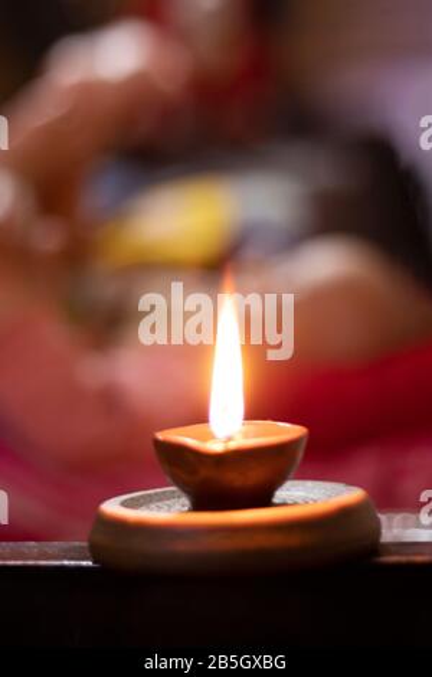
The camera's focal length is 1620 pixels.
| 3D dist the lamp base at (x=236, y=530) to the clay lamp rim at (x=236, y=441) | 40 millimetres |
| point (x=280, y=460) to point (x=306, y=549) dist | 39 millimetres |
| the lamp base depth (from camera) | 625 millimetres |
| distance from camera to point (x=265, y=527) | 626 millimetres |
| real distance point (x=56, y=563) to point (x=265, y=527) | 87 millimetres |
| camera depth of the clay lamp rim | 647 millimetres |
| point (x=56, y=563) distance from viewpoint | 647 millimetres |
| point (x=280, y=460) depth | 645 millimetres |
